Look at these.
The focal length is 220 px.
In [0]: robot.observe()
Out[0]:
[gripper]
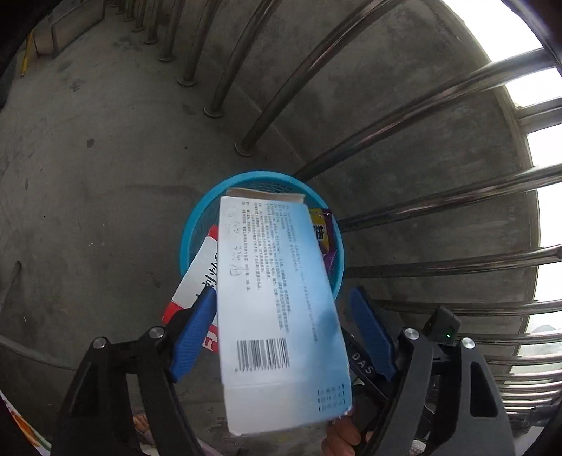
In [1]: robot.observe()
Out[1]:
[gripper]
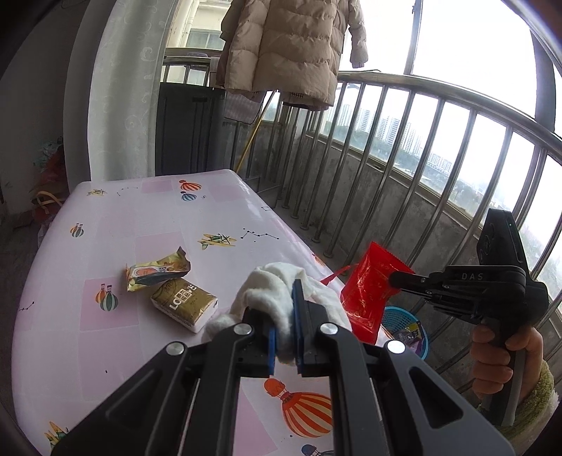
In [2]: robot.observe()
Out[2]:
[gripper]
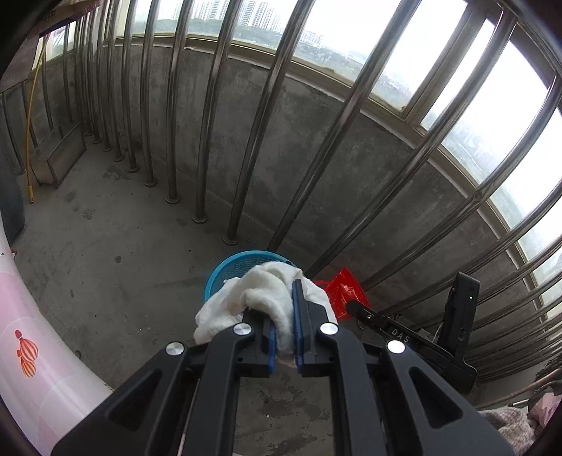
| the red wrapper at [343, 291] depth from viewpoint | 28.3 cm |
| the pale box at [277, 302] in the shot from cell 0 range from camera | 9.9 cm |
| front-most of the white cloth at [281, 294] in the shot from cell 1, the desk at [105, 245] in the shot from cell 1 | The white cloth |
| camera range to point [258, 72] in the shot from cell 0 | 45.8 cm |
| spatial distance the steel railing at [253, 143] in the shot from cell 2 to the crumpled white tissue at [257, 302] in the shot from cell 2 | 42.5 cm |
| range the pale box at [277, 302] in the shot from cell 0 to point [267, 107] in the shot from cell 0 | 38.5 cm |
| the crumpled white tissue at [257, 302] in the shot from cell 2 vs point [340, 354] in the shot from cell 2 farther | The crumpled white tissue at [257, 302] in the shot from cell 2 |
